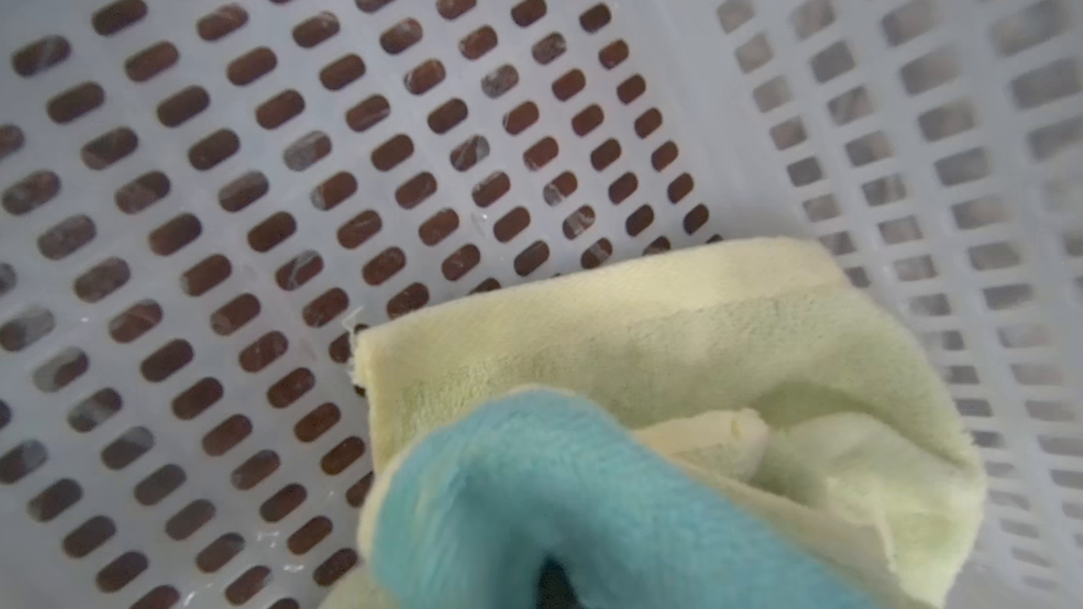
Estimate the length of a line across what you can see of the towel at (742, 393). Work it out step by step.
True span ≈ 14.9 cm
Edge pixels: (410, 314), (973, 448)
Span in the image = √((973 - 410)² + (448 - 314)²) = 579 px
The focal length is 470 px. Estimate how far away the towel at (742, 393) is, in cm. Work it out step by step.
Depth = focal length × true span / span in the image = 470 × 14.9 / 579 = 12.1 cm
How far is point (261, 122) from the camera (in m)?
0.10
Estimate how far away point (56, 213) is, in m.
0.09
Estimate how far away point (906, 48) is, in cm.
9.4
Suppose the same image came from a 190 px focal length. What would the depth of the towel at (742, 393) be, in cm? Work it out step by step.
Depth = focal length × true span / span in the image = 190 × 14.9 / 579 = 4.9 cm
